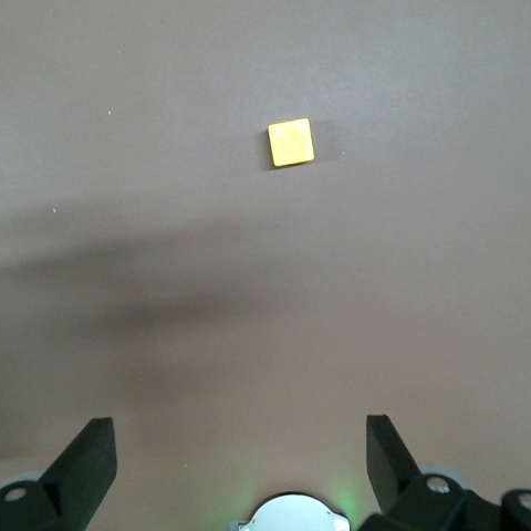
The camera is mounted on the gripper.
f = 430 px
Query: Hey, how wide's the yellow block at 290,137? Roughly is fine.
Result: about 5 cm
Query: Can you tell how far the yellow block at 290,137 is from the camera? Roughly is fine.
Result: about 52 cm
